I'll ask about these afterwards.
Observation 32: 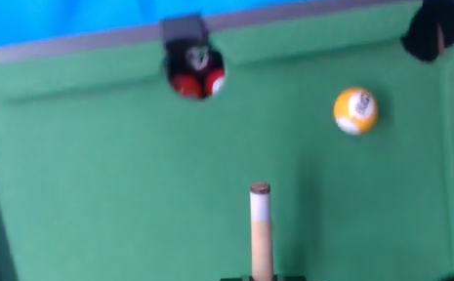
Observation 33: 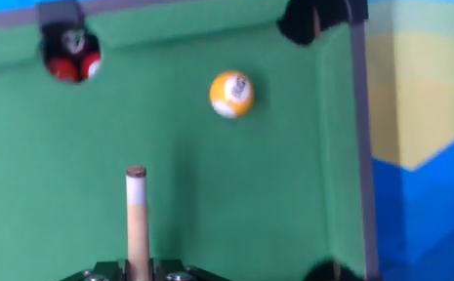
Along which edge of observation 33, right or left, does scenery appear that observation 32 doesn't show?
right
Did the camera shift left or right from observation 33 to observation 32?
left
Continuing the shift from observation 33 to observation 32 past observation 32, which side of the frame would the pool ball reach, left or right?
right
